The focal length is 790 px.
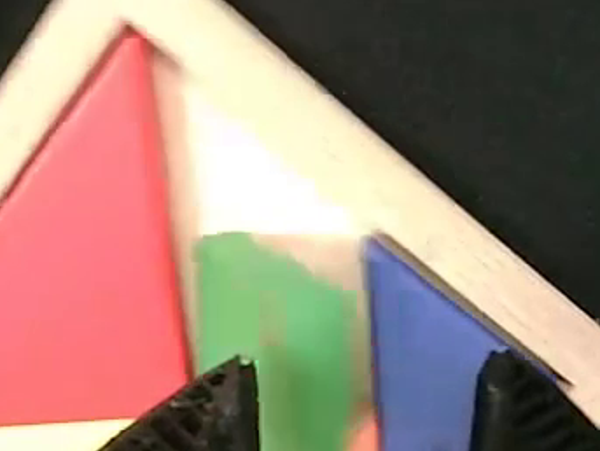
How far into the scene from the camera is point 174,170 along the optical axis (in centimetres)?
14.4

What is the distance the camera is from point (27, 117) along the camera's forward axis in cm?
14.0

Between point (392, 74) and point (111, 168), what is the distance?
5.2 centimetres

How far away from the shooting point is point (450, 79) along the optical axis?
140 mm

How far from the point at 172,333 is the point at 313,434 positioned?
0.112 feet

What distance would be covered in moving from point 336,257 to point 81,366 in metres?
0.054

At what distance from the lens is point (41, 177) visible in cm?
14.2

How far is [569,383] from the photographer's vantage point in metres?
0.153

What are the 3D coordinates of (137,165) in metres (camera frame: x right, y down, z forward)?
(-0.029, -0.011, 0.142)

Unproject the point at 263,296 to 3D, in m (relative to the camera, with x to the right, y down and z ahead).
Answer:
(-0.007, 0.013, 0.147)

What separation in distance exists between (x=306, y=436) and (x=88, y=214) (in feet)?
0.195

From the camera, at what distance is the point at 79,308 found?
149 millimetres

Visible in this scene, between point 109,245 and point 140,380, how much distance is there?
2.7cm

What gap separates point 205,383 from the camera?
0.122 meters

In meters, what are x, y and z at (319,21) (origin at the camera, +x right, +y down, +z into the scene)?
(0.003, -0.034, 0.137)

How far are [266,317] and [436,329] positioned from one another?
32 millimetres

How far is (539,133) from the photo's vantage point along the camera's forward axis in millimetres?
143

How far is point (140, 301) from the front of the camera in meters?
0.149
